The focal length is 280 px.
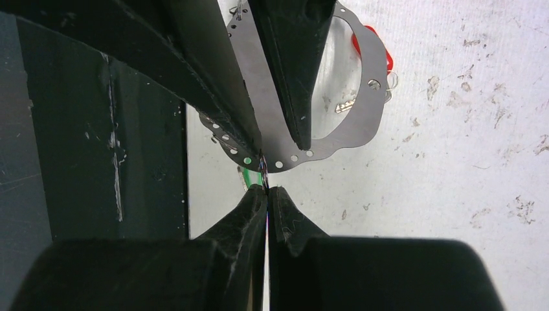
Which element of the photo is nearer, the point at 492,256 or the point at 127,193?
the point at 127,193

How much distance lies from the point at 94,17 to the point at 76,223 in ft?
0.944

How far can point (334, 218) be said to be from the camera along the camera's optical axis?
0.944 feet

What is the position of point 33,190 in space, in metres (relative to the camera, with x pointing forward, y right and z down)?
(0.268, -0.230, 0.034)

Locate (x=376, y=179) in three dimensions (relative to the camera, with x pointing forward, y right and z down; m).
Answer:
(0.279, 0.103, 0.025)

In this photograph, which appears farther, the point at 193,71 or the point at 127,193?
the point at 127,193

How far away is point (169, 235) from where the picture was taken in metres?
0.285

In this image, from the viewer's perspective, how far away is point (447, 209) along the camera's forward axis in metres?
0.291

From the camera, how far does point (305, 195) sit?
28.0cm

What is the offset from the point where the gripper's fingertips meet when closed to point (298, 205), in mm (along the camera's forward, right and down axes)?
(133, 29, 32)

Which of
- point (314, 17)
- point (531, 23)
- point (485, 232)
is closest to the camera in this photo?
point (314, 17)

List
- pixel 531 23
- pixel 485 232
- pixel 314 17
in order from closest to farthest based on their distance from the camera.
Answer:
pixel 314 17 → pixel 531 23 → pixel 485 232

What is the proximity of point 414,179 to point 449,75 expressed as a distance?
0.103m

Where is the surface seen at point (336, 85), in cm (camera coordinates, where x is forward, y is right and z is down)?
(25.5, 5.9, -6.3)

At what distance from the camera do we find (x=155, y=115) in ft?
0.839

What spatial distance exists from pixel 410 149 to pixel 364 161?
1.80 inches

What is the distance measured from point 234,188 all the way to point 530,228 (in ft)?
1.052

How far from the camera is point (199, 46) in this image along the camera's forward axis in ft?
0.264

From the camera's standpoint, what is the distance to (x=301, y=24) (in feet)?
0.235

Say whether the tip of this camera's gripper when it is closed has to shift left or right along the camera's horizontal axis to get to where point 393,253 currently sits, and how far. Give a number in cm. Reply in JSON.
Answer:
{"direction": "right", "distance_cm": 1.7}

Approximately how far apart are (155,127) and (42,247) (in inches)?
6.94

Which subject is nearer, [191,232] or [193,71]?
[193,71]

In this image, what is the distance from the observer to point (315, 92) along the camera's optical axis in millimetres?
257

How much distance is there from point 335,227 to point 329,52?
17.2 cm

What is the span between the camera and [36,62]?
240 mm

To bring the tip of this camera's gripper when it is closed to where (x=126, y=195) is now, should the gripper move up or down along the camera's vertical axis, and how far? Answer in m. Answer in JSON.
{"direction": "down", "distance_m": 0.022}

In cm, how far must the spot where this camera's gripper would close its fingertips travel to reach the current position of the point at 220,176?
13.2
